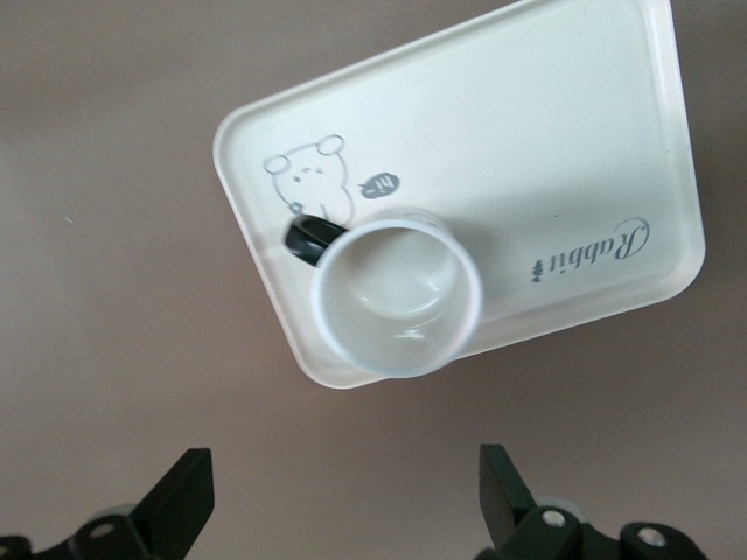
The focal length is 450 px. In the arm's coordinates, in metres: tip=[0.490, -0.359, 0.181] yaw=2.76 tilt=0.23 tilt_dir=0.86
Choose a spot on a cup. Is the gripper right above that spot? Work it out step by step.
Cup: pixel (395, 285)
Where the gripper would land: (381, 292)
Error right in the image ~ 0.011 m
Error up in the image ~ 0.005 m
Image right, in the arm's axes = (cos(yaw), sin(yaw)) = (cos(2.76), sin(2.76)) = (-0.928, 0.372)
Image up, in the arm's axes = (-sin(yaw), cos(yaw)) = (-0.372, -0.928)
Move = error right * image right + error up * image up = 0.011 * (-0.928, 0.372) + 0.005 * (-0.372, -0.928) = (-0.012, -0.001) m
Target = tip + move = (0.490, -0.359) + (-0.012, -0.001) = (0.478, -0.360) m
Distance to move = sqrt((-0.012)**2 + (-0.001)**2) = 0.012 m
Lined up (within 0.02 m)? 0.012 < 0.02, so yes
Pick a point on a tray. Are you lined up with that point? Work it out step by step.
Tray: pixel (528, 123)
Where the gripper would land: (381, 292)
Error right in the image ~ 0.101 m
Error up in the image ~ 0.119 m
Image right, in the arm's axes = (cos(yaw), sin(yaw)) = (cos(2.76), sin(2.76)) = (-0.928, 0.372)
Image up, in the arm's axes = (-sin(yaw), cos(yaw)) = (-0.372, -0.928)
Move = error right * image right + error up * image up = 0.101 * (-0.928, 0.372) + 0.119 * (-0.372, -0.928) = (-0.138, -0.073) m
Target = tip + move = (0.490, -0.359) + (-0.138, -0.073) = (0.352, -0.432) m
Distance to move = sqrt((-0.138)**2 + (-0.073)**2) = 0.156 m
Lined up (within 0.02 m)? 0.156 >= 0.02, so no
